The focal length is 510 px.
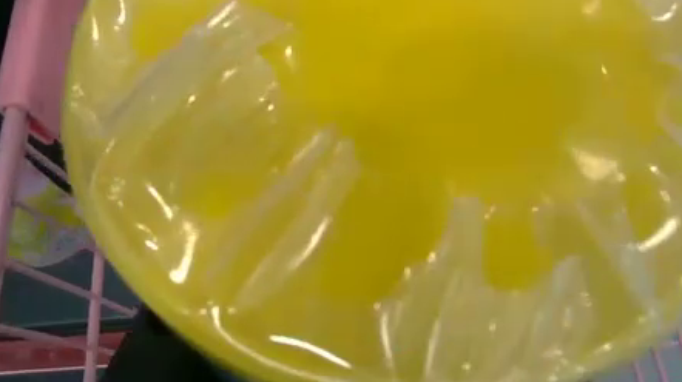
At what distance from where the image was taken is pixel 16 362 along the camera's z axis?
363mm

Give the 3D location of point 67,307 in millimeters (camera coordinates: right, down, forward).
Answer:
(-201, 86, 351)

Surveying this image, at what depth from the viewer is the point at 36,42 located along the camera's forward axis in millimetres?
176

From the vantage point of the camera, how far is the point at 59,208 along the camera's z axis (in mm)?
314

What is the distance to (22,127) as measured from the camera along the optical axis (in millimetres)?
164

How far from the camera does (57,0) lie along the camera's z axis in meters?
0.188

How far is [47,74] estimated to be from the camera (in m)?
0.178

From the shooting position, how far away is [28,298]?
1.160 ft

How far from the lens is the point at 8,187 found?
0.153 metres

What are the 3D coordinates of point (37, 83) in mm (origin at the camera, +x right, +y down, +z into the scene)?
(-109, -39, 173)
